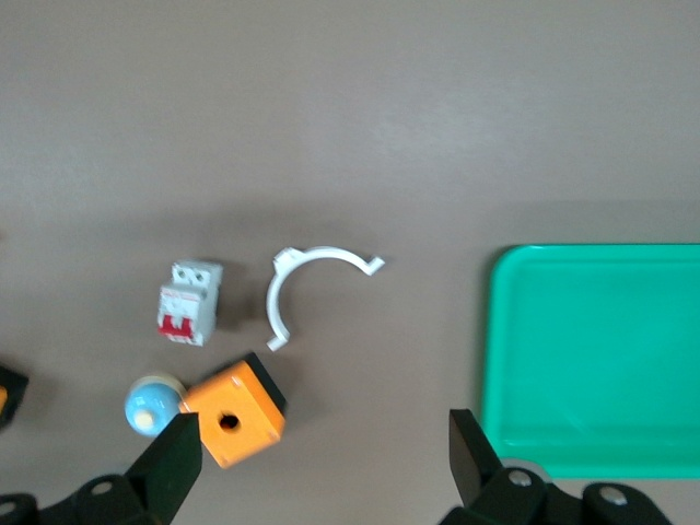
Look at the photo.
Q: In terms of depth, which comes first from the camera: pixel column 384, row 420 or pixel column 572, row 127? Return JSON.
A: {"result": "pixel column 572, row 127"}
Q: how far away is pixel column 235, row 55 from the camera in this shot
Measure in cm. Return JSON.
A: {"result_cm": 40.4}
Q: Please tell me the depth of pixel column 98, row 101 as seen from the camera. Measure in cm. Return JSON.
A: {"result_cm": 41.5}
